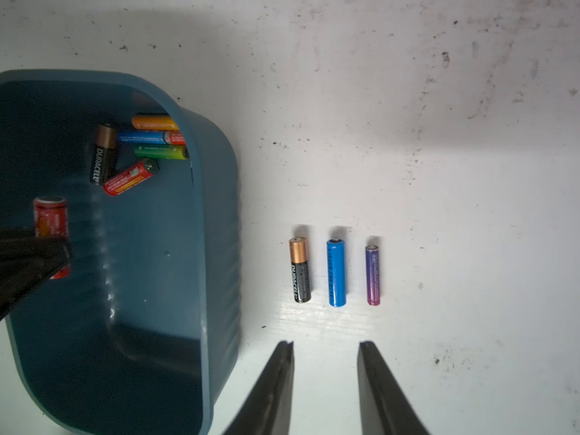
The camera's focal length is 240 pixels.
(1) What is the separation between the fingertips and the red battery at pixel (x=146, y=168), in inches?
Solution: 7.5 in
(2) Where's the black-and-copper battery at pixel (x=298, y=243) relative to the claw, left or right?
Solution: left
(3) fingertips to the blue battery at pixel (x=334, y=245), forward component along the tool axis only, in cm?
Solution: 9.1 cm
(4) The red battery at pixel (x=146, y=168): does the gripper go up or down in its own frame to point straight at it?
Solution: up
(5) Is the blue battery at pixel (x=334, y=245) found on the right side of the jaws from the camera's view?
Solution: yes
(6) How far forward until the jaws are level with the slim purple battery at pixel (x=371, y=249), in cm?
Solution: 8.9 cm
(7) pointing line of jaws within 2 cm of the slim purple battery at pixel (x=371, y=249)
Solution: no
